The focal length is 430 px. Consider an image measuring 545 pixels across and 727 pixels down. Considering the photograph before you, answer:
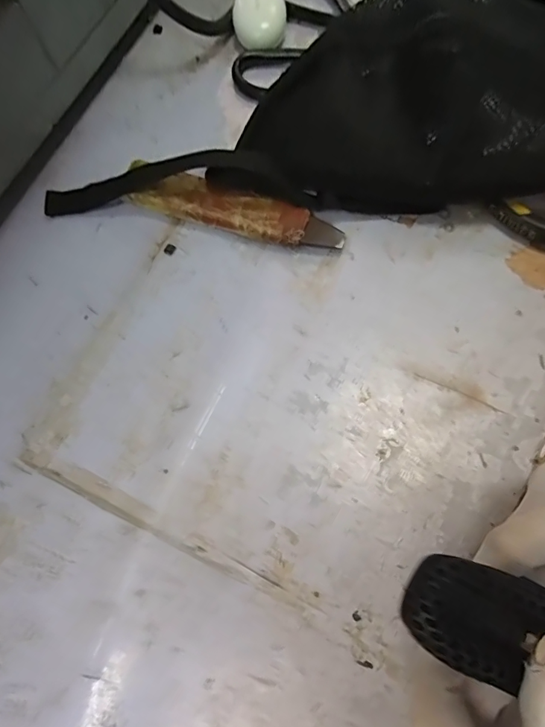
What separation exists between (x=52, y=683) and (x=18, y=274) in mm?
305

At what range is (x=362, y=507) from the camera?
0.922ft

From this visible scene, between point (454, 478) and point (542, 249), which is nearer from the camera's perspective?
point (454, 478)

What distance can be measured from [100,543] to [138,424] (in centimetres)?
8.7

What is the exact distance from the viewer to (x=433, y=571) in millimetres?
156

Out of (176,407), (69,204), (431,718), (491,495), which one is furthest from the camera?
(69,204)

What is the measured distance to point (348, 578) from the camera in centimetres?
26.6

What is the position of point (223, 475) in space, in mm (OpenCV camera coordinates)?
(-34, 82, 297)

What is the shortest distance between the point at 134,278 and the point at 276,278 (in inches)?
4.47

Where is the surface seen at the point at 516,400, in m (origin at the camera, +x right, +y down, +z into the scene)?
(0.177, 0.029, 0.298)

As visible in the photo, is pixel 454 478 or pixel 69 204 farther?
pixel 69 204

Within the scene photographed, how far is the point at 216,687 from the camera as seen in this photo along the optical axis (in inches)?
9.79

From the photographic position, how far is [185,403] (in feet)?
1.052

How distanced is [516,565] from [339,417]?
0.488 feet

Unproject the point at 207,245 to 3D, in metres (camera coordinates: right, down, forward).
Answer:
(-0.052, -0.091, 0.372)

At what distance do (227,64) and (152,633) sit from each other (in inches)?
18.65

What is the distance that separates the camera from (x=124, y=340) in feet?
1.125

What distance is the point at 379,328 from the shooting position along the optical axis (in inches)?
12.87

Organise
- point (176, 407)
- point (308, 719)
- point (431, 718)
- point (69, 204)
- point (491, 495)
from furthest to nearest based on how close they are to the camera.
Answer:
point (69, 204), point (176, 407), point (491, 495), point (308, 719), point (431, 718)

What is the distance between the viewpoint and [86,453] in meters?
0.312

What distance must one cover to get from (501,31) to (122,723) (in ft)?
1.695

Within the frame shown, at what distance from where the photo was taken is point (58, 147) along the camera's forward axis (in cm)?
42.6

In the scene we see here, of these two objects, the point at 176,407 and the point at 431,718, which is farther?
the point at 176,407
